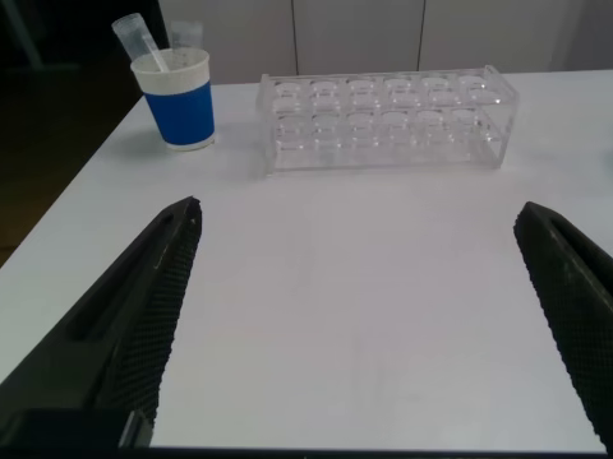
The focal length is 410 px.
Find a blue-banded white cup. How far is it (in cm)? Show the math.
Location: (175, 88)
Edge pixels: (169, 49), (177, 150)
Apparent size = √((177 - 169)² + (150 - 49)²) = 101 px
True size ≈ 10.6 cm
Distance from the camera = focal length × true size / apparent size = 410 × 10.6 / 101 = 43.0 cm
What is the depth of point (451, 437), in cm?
22.0
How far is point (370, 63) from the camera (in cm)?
135.2
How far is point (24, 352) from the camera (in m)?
0.271
